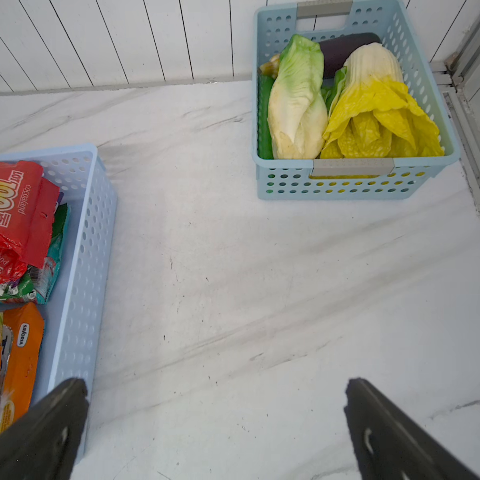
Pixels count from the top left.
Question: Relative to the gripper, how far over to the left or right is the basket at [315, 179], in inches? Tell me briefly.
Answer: Roughly 4.5 inches right.

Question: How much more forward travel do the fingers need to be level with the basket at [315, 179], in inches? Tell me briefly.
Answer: Something like 9.9 inches.

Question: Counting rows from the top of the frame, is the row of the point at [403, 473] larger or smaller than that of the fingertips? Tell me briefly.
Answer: The row number is larger for the point at [403, 473].

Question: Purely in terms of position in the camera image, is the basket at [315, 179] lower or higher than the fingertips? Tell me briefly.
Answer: The basket at [315, 179] is higher in the camera image.

